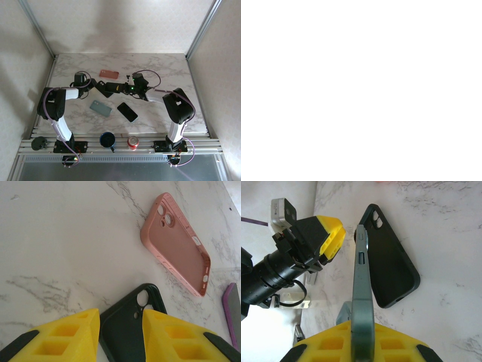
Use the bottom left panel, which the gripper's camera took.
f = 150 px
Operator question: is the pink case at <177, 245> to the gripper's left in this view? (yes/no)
No.
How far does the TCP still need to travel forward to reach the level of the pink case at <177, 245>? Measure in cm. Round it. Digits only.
12
